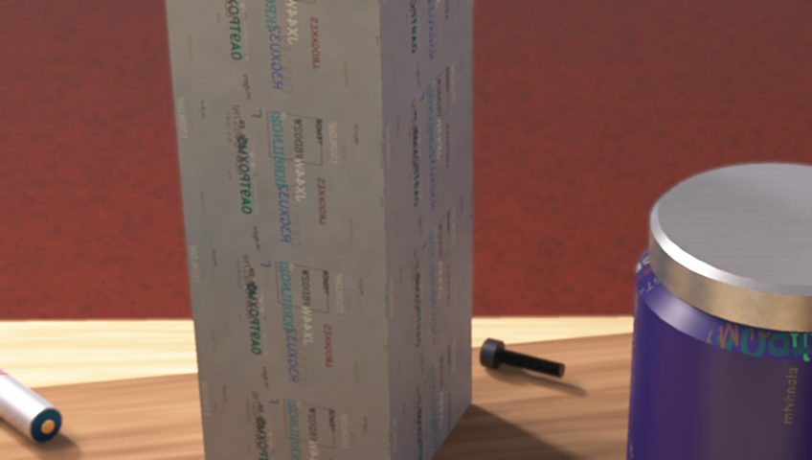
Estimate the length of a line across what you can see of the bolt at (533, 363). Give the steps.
Actual size ≈ 3.3 cm
Edges: (480, 350), (564, 371)
Size in the image = √((564 − 480)² + (371 − 350)²) = 87 px
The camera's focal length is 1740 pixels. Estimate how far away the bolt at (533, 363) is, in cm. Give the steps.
Distance from the camera = focal length × actual size ÷ size in the image = 1740 × 3.3 ÷ 87 = 66.0 cm
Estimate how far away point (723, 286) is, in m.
0.467
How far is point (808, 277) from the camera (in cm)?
46.4
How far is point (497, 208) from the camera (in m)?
2.676
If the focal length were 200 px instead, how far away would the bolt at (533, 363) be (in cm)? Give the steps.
Distance from the camera = focal length × actual size ÷ size in the image = 200 × 3.3 ÷ 87 = 7.6 cm
